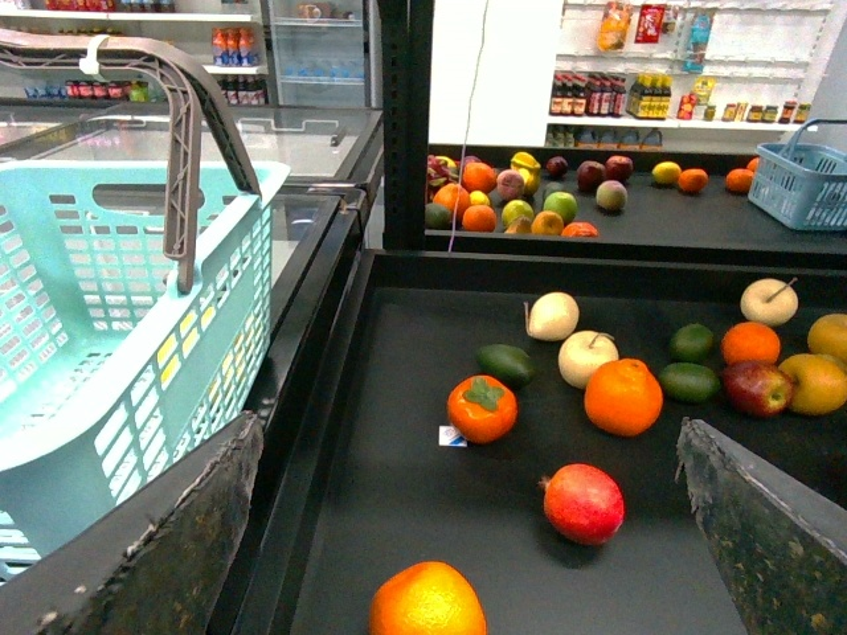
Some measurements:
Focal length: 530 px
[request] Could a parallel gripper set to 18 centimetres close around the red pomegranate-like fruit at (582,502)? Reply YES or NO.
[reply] YES
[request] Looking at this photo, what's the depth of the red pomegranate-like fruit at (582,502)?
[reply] It's roughly 52.6 centimetres from the lens.
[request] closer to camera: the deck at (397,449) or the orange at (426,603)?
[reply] Should be the orange.
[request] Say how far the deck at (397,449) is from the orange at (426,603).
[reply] I'd say 25.7 centimetres.
